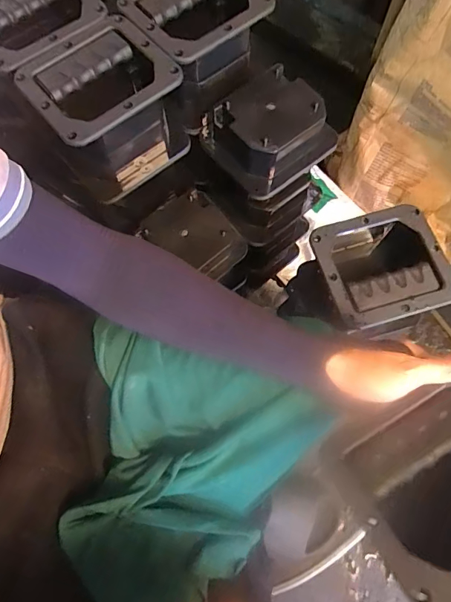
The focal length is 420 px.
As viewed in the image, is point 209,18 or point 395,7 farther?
point 395,7

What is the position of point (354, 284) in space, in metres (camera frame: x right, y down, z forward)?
(0.147, -0.020, 0.490)

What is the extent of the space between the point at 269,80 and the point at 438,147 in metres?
0.382

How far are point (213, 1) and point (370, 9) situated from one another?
75.5 centimetres

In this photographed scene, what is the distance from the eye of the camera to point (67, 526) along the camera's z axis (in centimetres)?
43.4

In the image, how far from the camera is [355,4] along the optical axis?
3.543ft

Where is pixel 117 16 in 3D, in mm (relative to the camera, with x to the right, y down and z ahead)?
(-127, -333, 474)

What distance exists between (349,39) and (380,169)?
473mm

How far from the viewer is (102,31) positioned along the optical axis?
0.463 metres

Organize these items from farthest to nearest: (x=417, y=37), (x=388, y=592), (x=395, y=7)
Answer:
(x=395, y=7) → (x=388, y=592) → (x=417, y=37)

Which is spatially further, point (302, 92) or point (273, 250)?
point (273, 250)

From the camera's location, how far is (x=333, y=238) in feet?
1.688

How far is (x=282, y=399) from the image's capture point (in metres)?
0.421

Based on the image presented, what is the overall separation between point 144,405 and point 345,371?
0.206 meters

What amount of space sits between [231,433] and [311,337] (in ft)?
0.453

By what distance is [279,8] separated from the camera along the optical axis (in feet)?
3.682

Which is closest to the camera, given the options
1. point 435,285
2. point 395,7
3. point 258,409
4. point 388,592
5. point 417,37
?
point 258,409

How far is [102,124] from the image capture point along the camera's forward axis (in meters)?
0.428

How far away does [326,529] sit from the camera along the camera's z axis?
769 mm

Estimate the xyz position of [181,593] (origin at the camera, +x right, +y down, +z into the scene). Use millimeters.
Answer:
(-46, 299, 452)

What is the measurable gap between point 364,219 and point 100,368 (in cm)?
35.5

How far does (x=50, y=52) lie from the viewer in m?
0.463
